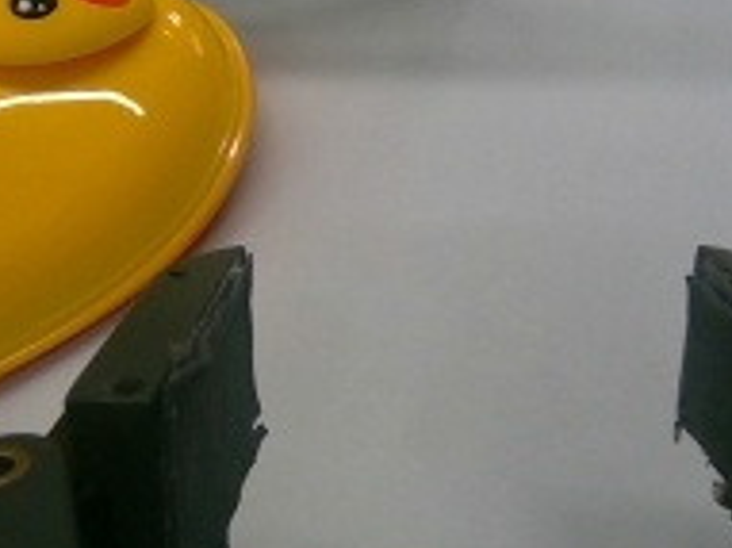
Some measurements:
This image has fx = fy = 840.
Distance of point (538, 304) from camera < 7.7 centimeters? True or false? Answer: False.
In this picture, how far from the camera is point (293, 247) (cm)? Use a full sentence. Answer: The distance from the camera to point (293, 247) is 18.0 centimeters.
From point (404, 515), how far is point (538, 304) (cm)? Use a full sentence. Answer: The estimated distance from point (538, 304) to point (404, 515) is 4.8 centimeters.
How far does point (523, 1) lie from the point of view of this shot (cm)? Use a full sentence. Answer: The distance between the camera and point (523, 1) comes out to 21.7 centimeters.
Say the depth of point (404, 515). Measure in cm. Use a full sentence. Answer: From the look of it, point (404, 515) is 13.9 centimeters from the camera.
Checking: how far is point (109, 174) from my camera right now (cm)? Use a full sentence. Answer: The estimated depth of point (109, 174) from the camera is 16.7 centimeters.
